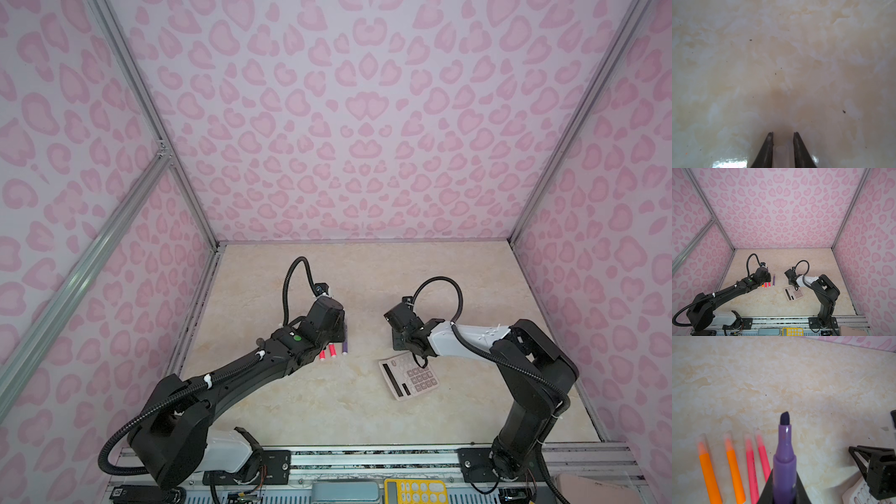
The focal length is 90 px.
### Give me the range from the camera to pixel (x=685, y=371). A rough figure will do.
241 mm

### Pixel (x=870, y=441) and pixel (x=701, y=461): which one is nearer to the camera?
pixel (x=701, y=461)

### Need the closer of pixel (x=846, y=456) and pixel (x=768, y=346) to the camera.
pixel (x=846, y=456)

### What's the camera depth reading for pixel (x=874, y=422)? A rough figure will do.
307 mm

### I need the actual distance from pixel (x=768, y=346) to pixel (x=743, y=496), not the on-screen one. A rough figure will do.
399 mm

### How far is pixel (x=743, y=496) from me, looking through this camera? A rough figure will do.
174 mm

